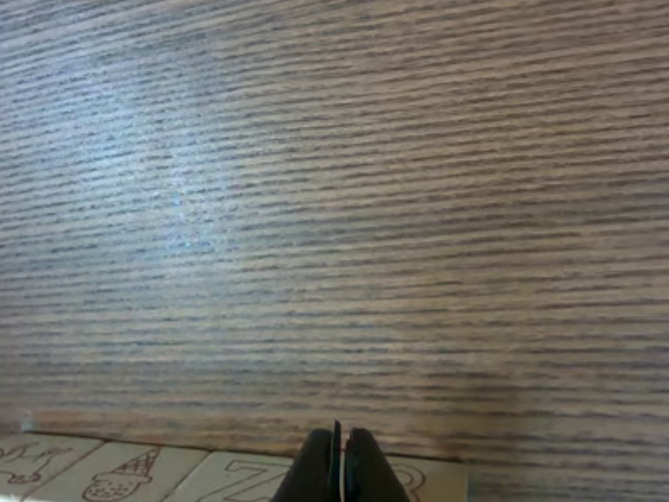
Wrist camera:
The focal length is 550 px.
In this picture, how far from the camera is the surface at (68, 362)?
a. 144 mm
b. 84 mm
a.
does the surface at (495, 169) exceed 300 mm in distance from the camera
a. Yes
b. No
b.
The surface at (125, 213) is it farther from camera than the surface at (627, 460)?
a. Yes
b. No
a.
